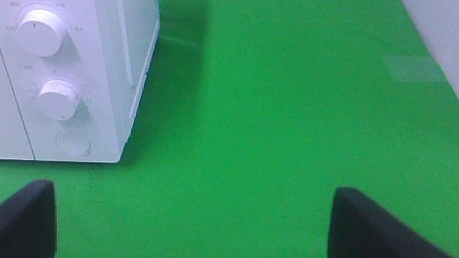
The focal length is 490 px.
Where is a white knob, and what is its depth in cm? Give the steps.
Pixel: (42, 29)
Endpoints: (30, 53), (51, 12)
Apparent span = √((51 − 30)² + (53 − 12)²) = 46 px
Physical span ≈ 4.0 cm
Distance = focal length × physical span / apparent span = 490 × 4.0 / 46 = 42.6 cm
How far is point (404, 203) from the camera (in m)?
0.50
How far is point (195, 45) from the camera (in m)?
0.71
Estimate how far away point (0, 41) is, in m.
0.43
